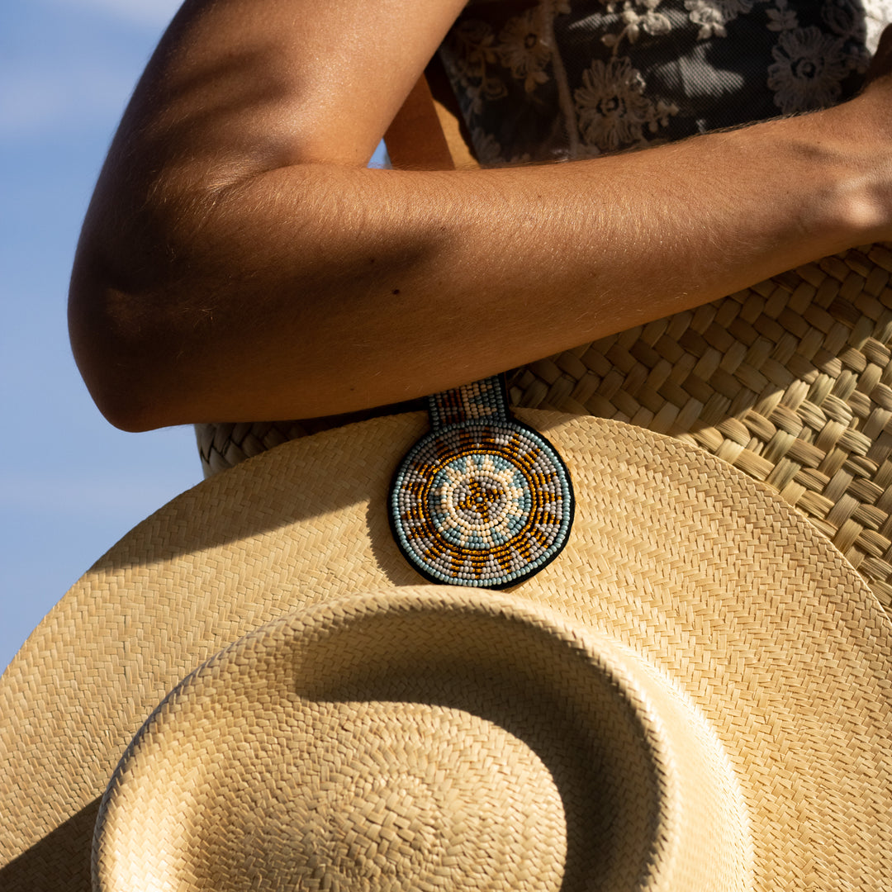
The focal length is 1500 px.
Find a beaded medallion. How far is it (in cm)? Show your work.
Pixel: (481, 493)
Edges: (470, 385), (490, 588)
Size in pixels = sqrt((490 - 470)^2 + (588 - 385)^2) = 204 px
Physical size: about 7.3 cm
Depth = focal length * physical size / size in pixels = 1500 * 7.3 / 204 = 53.7 cm
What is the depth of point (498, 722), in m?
0.488
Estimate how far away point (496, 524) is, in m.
0.531
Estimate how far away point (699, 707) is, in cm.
50.8
